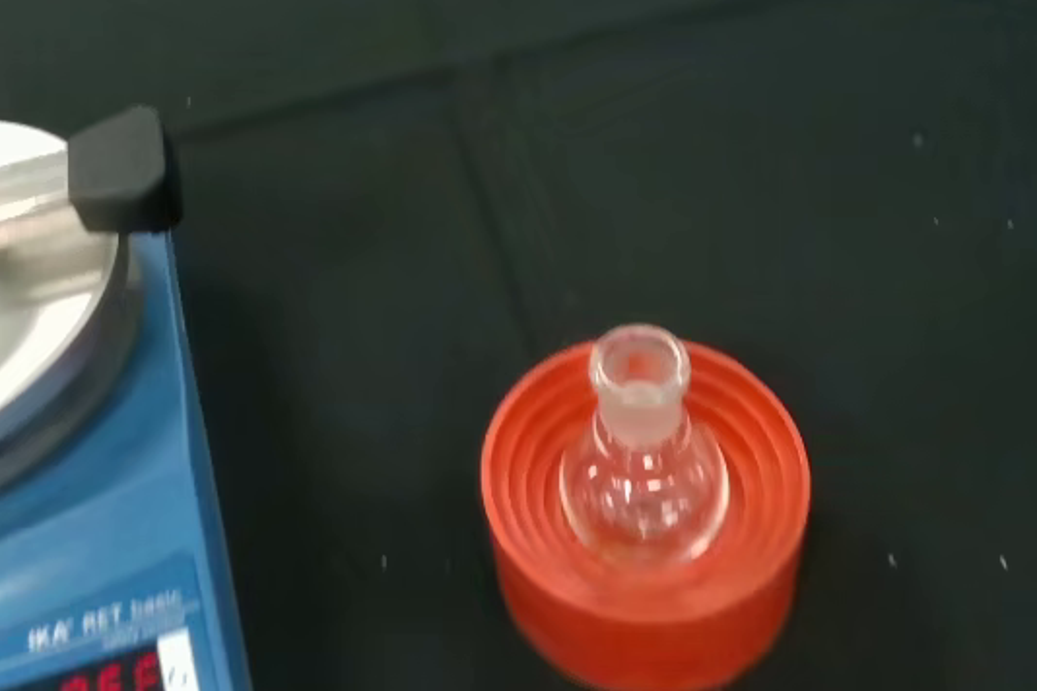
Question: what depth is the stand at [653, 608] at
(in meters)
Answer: about 0.321 m

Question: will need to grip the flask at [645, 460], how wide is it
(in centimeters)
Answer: about 4.4 cm

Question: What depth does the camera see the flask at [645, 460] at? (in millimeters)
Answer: about 331 mm

